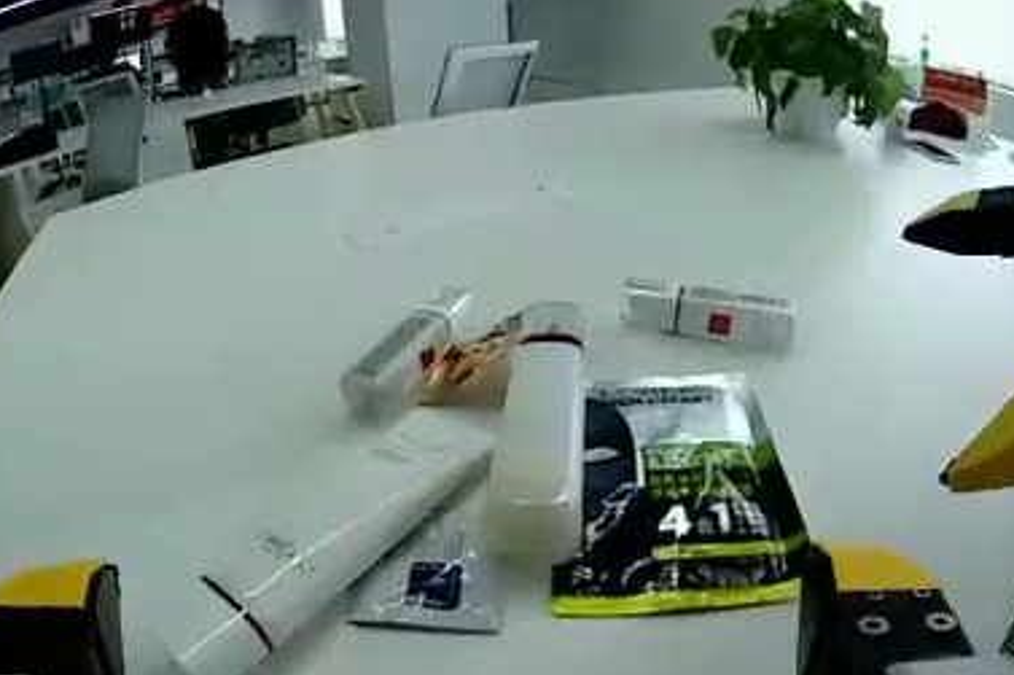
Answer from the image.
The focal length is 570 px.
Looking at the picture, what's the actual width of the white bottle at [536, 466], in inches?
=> Best guess: 1.4 inches.
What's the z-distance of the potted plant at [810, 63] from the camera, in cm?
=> The camera is 78.4 centimeters from the potted plant at [810, 63].
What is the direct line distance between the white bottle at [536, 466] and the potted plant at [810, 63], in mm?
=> It's about 936 millimeters.
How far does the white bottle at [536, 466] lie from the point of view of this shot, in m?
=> Roughly 0.220 meters from the viewpoint.
